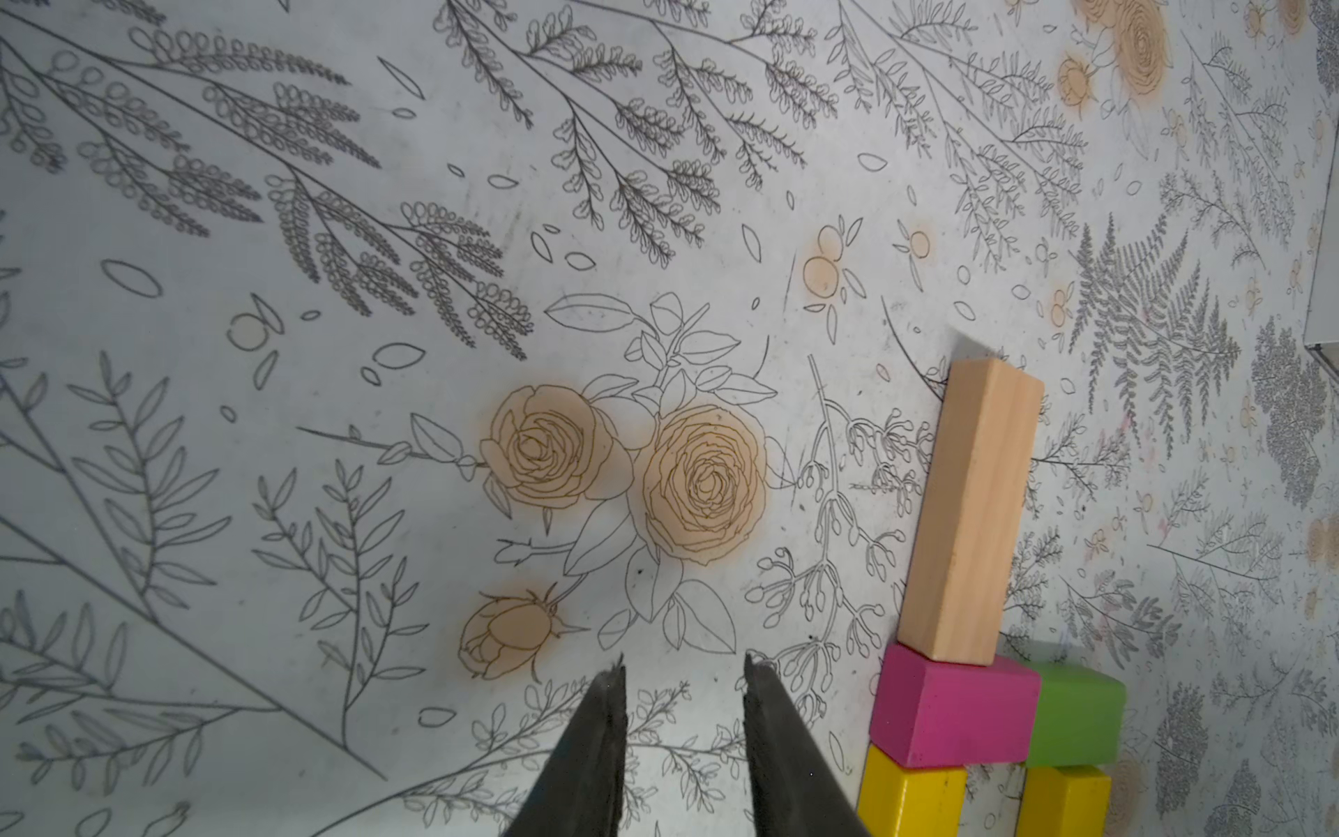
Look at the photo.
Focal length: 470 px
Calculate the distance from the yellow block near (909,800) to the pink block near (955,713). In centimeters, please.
about 2.7 centimeters
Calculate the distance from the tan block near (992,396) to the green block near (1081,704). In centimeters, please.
about 12.1 centimeters
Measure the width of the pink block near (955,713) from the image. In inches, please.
about 1.2 inches
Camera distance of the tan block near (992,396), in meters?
about 0.144 meters
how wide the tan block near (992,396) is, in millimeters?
about 31 millimeters
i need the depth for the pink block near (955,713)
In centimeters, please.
about 14.2 centimeters
